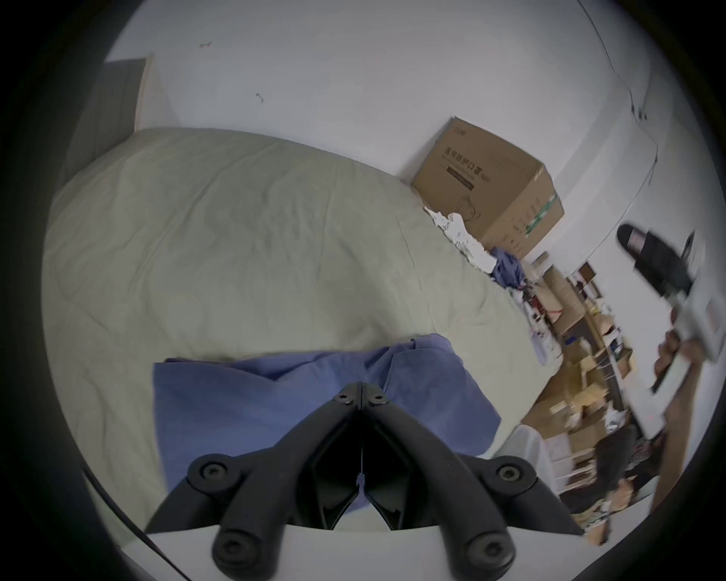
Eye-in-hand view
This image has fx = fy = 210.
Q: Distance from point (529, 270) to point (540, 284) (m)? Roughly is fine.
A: 0.15 m
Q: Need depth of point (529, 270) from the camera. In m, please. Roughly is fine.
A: 1.20 m
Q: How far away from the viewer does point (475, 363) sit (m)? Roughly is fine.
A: 0.38 m
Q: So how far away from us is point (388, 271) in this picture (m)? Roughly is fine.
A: 0.42 m
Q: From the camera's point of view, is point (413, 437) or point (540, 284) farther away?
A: point (540, 284)
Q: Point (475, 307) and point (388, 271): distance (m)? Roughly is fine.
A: 0.28 m
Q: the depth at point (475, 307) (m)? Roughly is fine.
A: 0.52 m
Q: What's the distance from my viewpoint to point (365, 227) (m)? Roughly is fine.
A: 0.50 m
